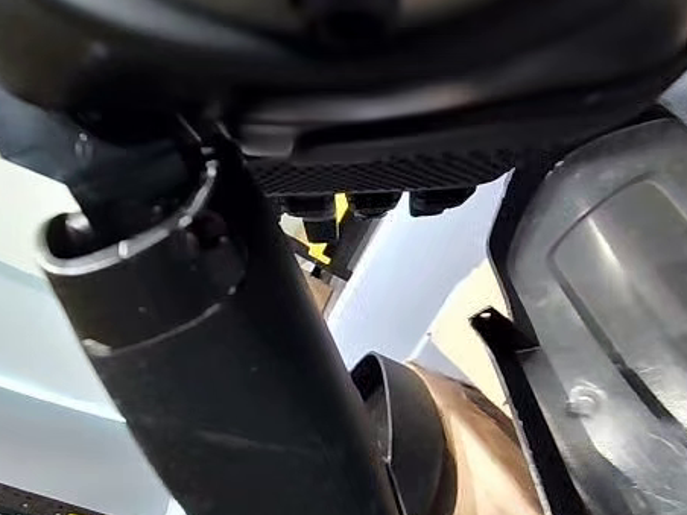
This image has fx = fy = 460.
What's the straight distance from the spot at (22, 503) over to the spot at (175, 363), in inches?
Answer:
37 in.
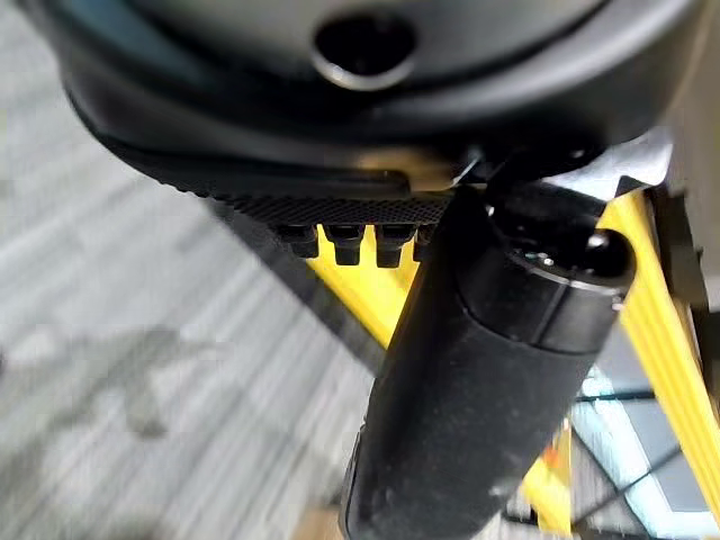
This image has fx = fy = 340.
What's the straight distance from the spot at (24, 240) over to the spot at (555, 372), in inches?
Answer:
28 in.
